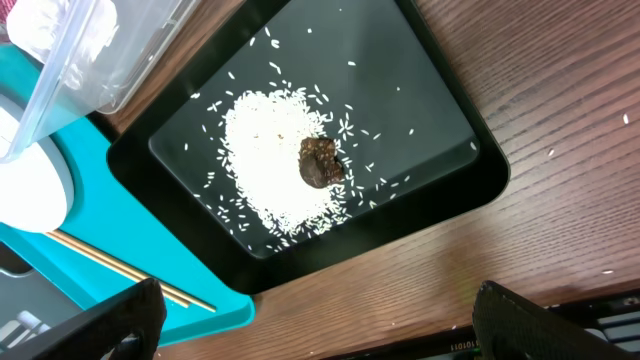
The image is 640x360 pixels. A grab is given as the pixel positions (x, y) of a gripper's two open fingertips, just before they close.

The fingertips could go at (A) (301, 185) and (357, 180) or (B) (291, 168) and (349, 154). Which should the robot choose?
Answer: B

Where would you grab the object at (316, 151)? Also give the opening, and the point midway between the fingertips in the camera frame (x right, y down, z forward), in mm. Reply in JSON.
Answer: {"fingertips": [[294, 170], [347, 155]], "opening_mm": 49, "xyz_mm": [2, -13, 265]}

